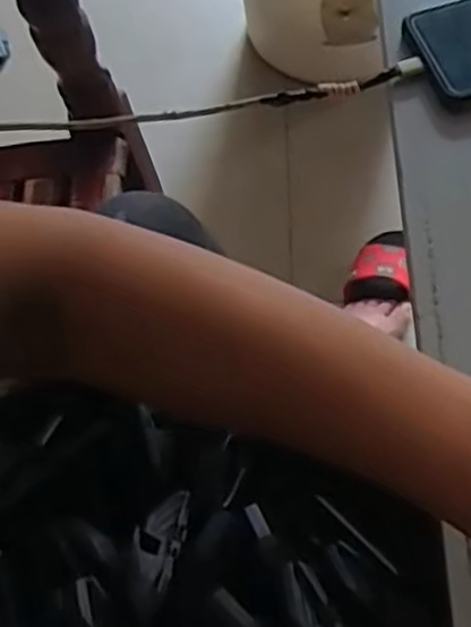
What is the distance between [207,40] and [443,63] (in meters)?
1.30

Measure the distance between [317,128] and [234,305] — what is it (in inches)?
35.34

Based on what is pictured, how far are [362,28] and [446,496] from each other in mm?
986

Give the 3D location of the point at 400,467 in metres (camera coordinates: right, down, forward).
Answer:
(0.060, 0.056, 0.274)

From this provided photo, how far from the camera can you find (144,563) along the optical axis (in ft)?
1.23

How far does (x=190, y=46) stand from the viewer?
1.64 m

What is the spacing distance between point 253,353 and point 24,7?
1.737 ft

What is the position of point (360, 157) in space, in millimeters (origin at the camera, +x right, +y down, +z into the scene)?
(194, -240, 1153)

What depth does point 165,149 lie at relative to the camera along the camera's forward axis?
113.5 centimetres

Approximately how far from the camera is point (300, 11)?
1.12 meters

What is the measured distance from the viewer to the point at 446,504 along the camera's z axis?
0.895 ft

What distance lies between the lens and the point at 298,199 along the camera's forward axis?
120.5cm

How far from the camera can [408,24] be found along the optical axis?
477 millimetres

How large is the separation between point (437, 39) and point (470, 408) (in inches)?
10.91

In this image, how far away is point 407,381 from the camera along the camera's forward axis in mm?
267

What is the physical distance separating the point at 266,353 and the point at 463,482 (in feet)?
0.27

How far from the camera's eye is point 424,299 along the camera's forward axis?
0.40m

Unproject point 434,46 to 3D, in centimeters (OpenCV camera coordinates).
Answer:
(12.1, -16.2, 44.8)
